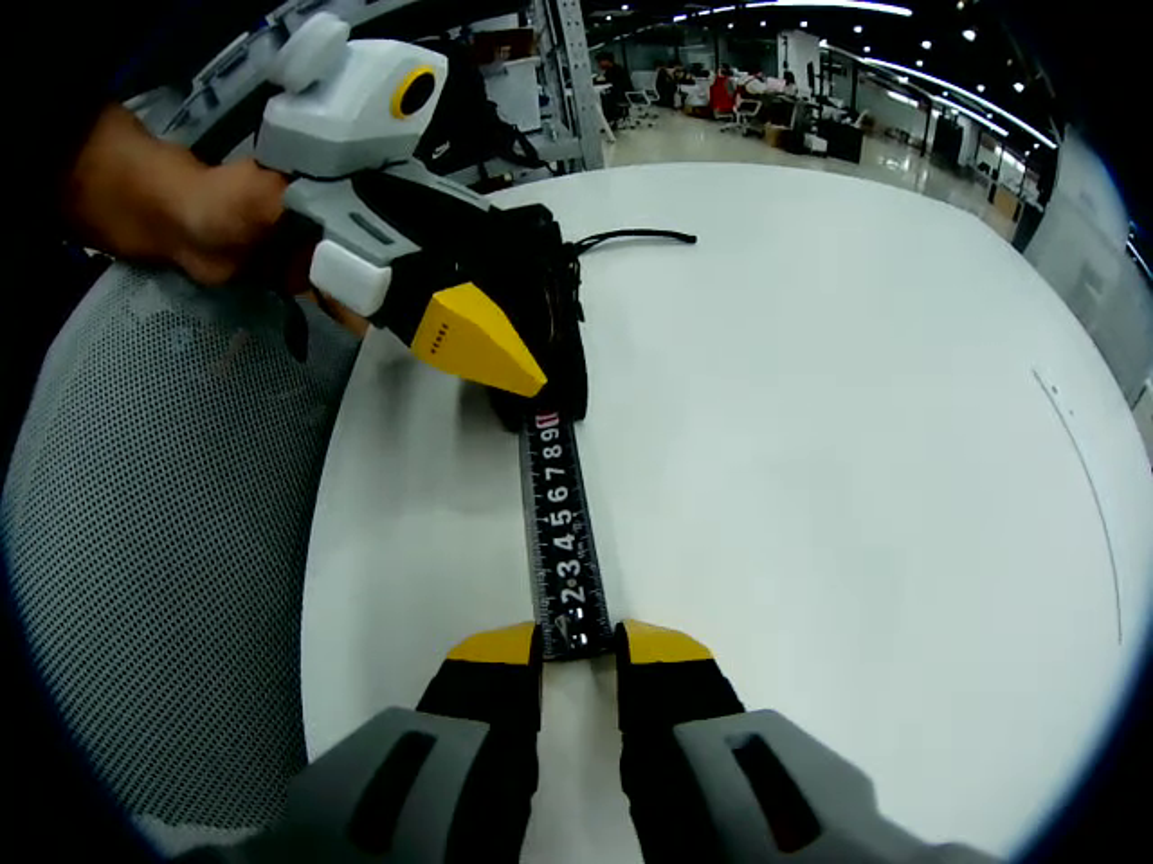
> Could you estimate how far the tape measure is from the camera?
11.9 centimetres
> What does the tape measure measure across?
2.3 centimetres
